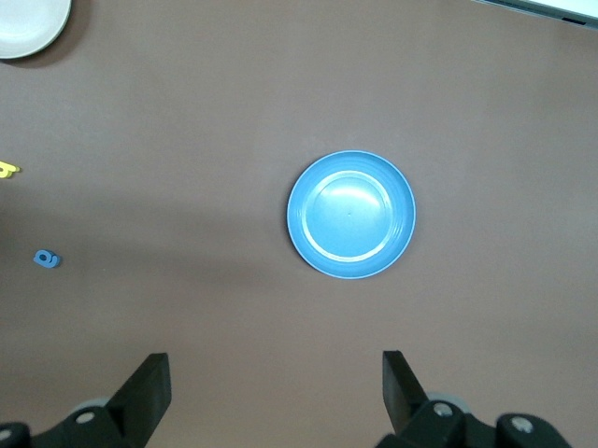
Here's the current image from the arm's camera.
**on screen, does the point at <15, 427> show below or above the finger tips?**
below

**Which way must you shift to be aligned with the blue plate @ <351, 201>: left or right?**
right

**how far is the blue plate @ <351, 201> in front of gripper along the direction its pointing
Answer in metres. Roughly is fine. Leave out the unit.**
0.41

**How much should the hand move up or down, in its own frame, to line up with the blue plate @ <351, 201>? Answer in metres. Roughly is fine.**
up: 0.05

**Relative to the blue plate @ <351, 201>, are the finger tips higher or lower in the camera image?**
lower

